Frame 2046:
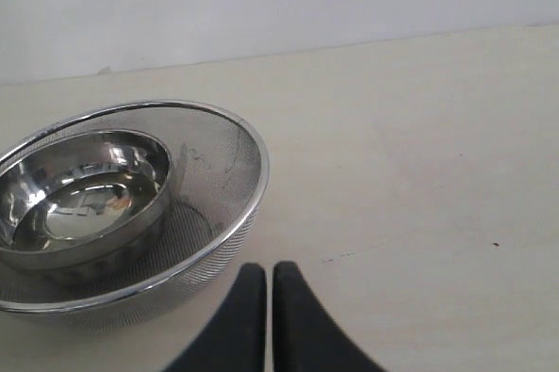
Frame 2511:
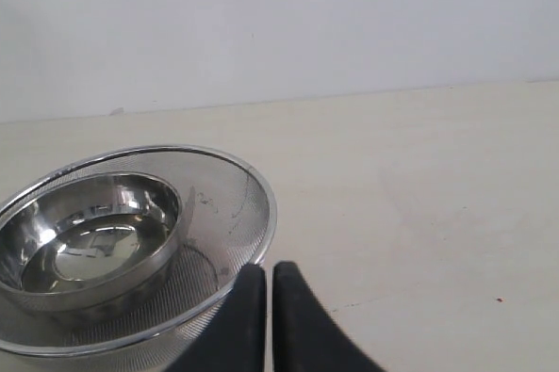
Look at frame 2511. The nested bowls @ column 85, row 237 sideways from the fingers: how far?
Left by 150 mm.
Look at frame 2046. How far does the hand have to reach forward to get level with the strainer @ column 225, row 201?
255 mm.
